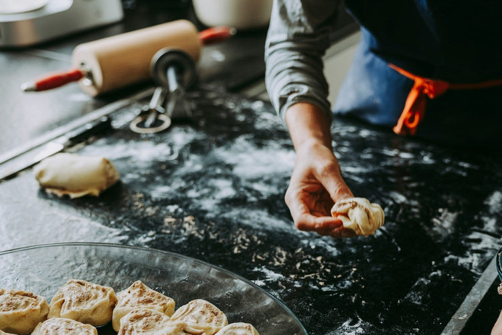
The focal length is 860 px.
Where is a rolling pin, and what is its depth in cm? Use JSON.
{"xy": [127, 56], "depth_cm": 146.6}
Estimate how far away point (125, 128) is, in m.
1.36
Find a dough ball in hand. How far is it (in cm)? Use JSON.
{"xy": [358, 215], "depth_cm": 96.2}
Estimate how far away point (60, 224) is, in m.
1.12
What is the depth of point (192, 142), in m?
1.32
